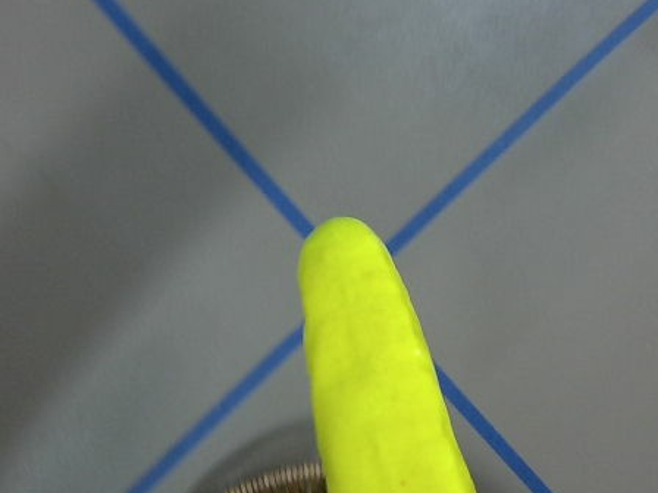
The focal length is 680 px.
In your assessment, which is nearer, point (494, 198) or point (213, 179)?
point (213, 179)

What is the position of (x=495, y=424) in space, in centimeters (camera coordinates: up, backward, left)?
(-11.7, -44.5, -11.0)

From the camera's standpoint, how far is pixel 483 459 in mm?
446

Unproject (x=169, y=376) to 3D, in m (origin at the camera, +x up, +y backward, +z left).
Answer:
(-0.076, -0.410, 0.093)

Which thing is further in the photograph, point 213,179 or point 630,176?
point 630,176

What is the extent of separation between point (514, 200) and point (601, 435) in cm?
17.4

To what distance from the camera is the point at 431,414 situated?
182 millimetres

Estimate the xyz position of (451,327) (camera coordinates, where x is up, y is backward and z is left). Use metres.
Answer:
(-0.052, -0.433, -0.079)

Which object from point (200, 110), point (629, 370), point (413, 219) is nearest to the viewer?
point (200, 110)

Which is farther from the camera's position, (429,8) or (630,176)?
(630,176)

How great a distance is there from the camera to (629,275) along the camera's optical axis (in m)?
0.449

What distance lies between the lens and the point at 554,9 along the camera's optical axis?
1.383 ft

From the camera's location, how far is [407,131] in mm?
416

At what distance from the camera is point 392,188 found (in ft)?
1.372

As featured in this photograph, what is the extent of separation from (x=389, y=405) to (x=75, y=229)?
0.882 ft

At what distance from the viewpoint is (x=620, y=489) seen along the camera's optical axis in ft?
1.523

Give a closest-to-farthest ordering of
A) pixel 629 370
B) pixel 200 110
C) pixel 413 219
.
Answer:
pixel 200 110
pixel 413 219
pixel 629 370

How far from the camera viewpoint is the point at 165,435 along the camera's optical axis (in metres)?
0.413

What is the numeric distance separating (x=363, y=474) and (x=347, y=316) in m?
0.050

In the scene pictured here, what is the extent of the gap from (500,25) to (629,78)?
3.83 inches

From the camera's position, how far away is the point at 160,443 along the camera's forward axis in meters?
0.413

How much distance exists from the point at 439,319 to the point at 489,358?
44mm

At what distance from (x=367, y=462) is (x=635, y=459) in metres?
0.365
